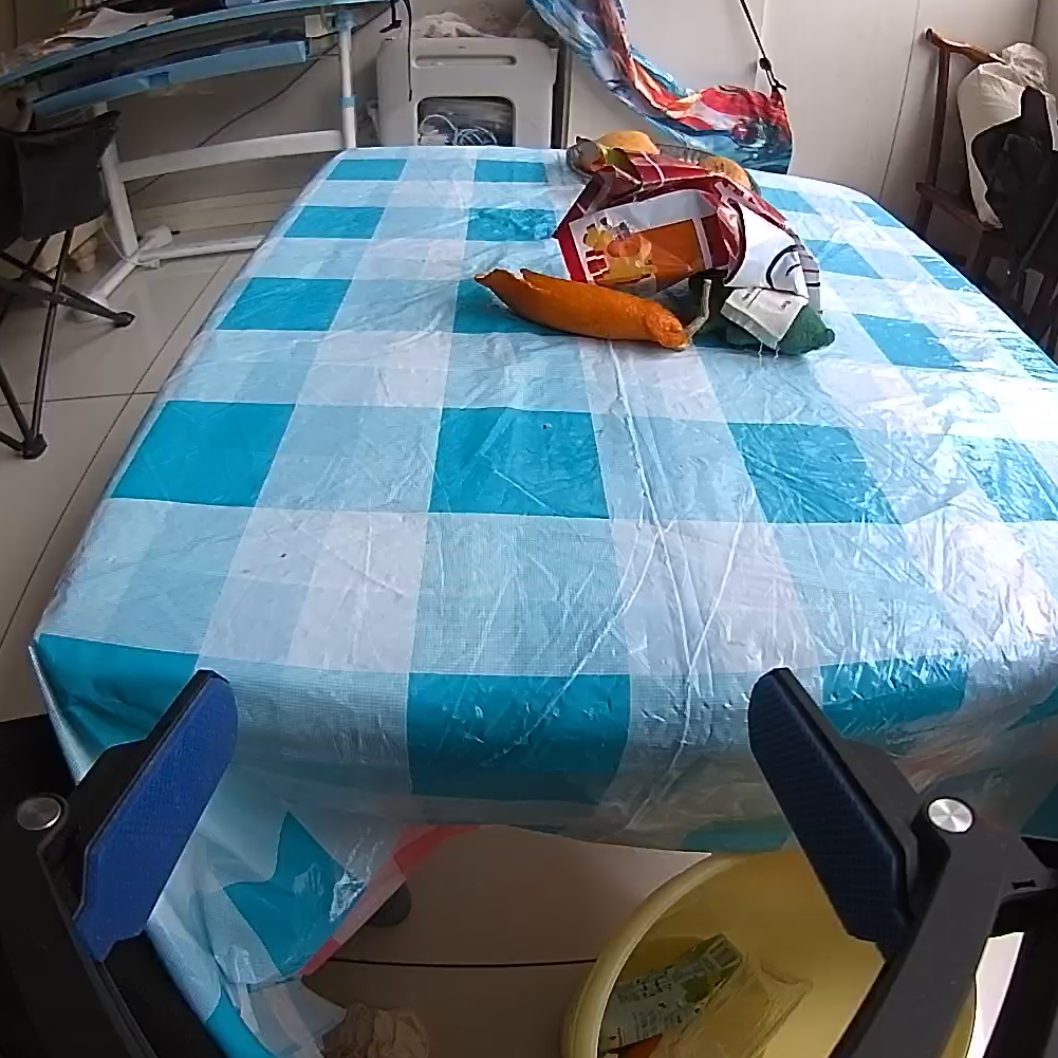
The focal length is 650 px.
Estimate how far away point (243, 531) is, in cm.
18.4
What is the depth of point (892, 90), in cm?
103.4
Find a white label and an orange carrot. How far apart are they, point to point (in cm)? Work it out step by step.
White label: pixel (775, 323), depth ≈ 25.7 cm
Orange carrot: pixel (586, 307), depth ≈ 26.2 cm
Offset in the image plane ≈ 8.4 cm
Depth offset = 26.2 - 25.7 = 0.5 cm
Distance = √(offset in the image plane² + depth offset²) = √(8.4² + 0.5²) = 8.4 cm
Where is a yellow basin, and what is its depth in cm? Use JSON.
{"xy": [607, 991], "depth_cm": 22.0}
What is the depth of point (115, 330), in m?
1.127
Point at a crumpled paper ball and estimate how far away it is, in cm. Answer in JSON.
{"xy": [375, 1045], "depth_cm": 34.0}
